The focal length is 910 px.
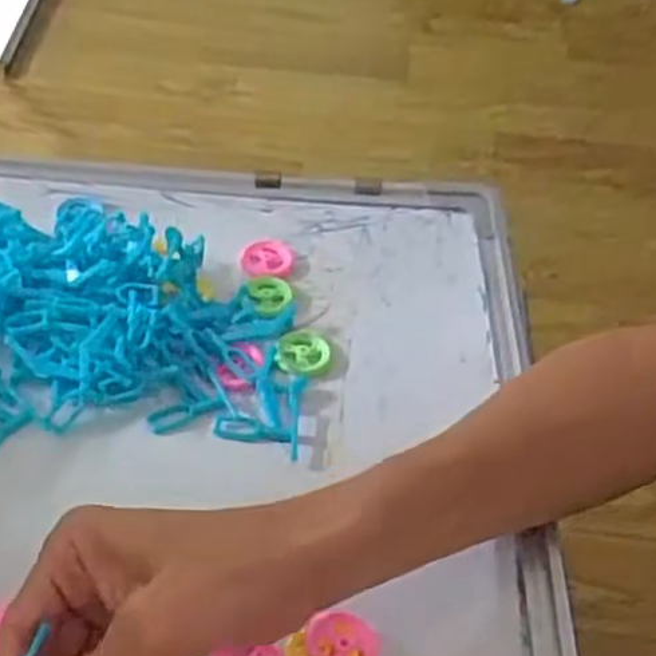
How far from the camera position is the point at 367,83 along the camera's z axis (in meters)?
1.645

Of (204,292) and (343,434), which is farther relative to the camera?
(204,292)

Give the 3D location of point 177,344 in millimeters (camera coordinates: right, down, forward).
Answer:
(-76, 9, 458)

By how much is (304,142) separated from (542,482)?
1206 millimetres

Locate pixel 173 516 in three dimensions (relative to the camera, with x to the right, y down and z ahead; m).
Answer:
(-0.054, 0.065, 0.309)

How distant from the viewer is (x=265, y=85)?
159.8 cm

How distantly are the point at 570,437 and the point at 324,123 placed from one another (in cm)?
122.3

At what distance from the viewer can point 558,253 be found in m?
1.373

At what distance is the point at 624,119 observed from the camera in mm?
1653

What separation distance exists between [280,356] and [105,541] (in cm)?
19.5

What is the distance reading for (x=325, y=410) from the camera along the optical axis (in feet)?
1.482

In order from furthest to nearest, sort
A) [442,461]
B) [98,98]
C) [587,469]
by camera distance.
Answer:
1. [98,98]
2. [587,469]
3. [442,461]

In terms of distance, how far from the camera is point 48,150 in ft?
4.809

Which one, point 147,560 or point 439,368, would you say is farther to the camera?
point 439,368

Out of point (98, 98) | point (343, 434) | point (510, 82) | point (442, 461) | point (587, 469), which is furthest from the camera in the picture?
point (510, 82)

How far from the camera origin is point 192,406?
1.464 ft

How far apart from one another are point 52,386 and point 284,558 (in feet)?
0.621

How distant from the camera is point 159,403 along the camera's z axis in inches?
17.47

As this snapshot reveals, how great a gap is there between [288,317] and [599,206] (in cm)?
109.0

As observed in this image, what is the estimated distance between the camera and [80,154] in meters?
1.492

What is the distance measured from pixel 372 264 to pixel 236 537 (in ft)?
0.873

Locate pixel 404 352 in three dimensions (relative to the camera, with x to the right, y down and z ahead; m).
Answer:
(0.040, 0.014, 0.490)

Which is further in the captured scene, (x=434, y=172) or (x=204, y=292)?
(x=434, y=172)
